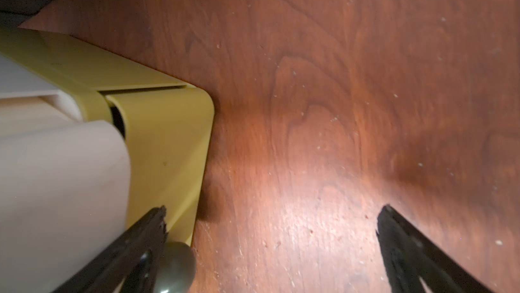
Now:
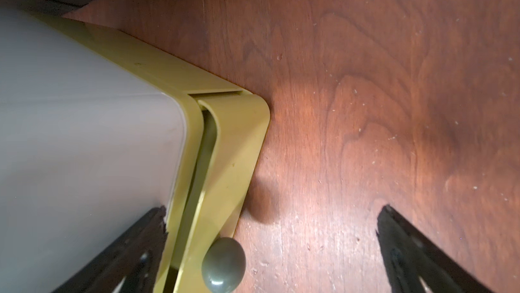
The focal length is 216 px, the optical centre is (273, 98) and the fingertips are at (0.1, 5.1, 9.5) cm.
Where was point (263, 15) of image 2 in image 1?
[200, 3]
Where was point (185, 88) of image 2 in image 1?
[101, 84]
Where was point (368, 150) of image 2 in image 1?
[312, 134]
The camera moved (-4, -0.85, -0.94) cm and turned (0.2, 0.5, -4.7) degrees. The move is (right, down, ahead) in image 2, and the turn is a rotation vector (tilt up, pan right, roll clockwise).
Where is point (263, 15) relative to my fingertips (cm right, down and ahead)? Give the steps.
In image 1: (200, 3)
Lens distortion: small
With the camera's turn undone = (200, 3) rotated by (-0.2, -0.5, 4.7) degrees = (206, -2)
Parallax in x = 206 - 263 = -57 px
Pixels from centre = 206 - 273 = -67 px
Depth = (focal length * move right - pixels from centre * move ahead) / parallax = (216 * (-4) - (-67) * (-0.94)) / (-57) = (-864 - 62.98) / (-57) = -926.98 / (-57) = 16.3 cm
Right of the camera: about -0.7 cm
Down from the camera: about -5.8 cm
Offset = (right, down, depth) - fingertips = (-0.7, -5.8, 16.3) - (0.1, 5.1, 9.5) = (-0.8, -10.9, 6.8) cm
Would closing now pinch that exact spot? no
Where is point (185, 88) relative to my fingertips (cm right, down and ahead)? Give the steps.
In image 1: (101, 84)
Lens distortion: small
With the camera's turn undone = (101, 84) rotated by (-0.2, -0.5, 4.7) degrees = (100, 70)
Parallax in x = 100 - 185 = -85 px
Pixels from centre = 100 - 273 = -173 px
Depth = (focal length * move right - pixels from centre * move ahead) / parallax = (216 * (-4) - (-173) * (-0.94)) / (-85) = (-864 - 162.62) / (-85) = -1026.62 / (-85) = 12.1 cm
Right of the camera = (x - centre x) * depth / focal length = (185 - 273) * 12.1 / 216 = -4.9 cm
Down from the camera = (y - centre y) * depth / focal length = (88 - 98) * 12.1 / 216 = -0.6 cm
Offset = (right, down, depth) - fingertips = (-4.9, -0.6, 12.1) - (0.1, 5.1, 9.5) = (-5.0, -5.7, 2.6) cm
Would closing now pinch that exact spot? no
